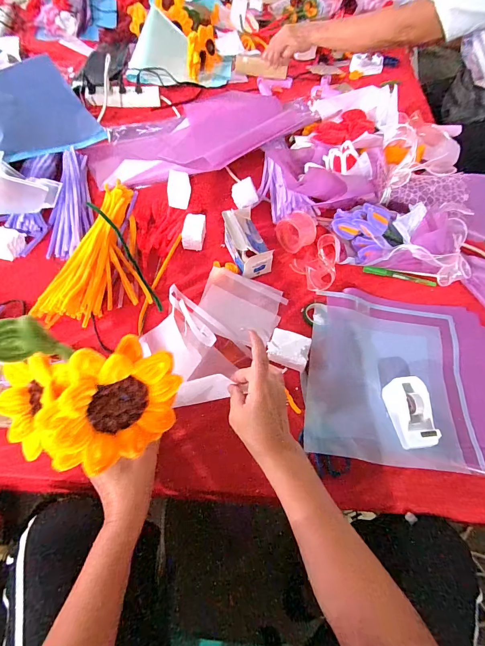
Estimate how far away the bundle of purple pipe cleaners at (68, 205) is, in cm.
67.4
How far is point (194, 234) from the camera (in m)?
0.628
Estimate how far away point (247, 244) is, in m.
0.578
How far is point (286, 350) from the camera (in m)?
0.517
